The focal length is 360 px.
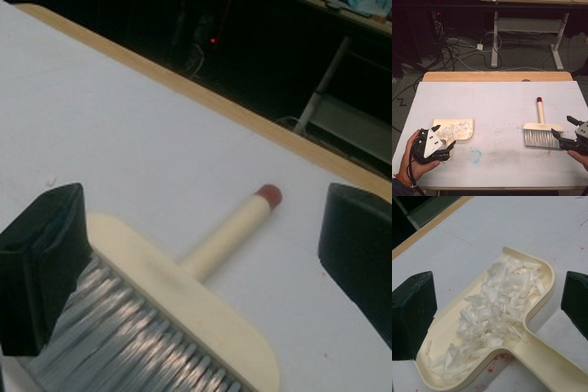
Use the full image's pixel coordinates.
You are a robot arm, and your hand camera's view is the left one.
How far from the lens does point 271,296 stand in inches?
10.20

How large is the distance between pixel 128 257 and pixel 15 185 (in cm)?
11.8

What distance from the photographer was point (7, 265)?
6.4cm

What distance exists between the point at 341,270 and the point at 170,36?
1.857 meters

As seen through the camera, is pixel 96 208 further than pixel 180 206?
No

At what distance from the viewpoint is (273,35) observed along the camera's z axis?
163.1cm

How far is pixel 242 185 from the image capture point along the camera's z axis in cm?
35.6

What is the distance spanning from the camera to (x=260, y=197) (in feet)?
1.011

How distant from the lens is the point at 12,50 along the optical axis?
1.425 ft

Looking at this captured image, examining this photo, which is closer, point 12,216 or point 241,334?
point 241,334

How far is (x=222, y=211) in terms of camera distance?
0.316 metres

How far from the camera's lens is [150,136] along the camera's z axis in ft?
1.227

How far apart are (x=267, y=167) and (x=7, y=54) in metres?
0.342

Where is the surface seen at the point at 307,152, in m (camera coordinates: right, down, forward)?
(0.150, -0.058, 0.486)

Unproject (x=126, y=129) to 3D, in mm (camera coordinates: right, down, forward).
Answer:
(-73, -70, 370)

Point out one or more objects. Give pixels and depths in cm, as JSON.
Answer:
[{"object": "red-tipped handle", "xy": [231, 227], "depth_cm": 27.9}]

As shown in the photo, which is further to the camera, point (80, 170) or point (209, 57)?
point (209, 57)

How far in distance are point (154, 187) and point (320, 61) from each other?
4.844 ft
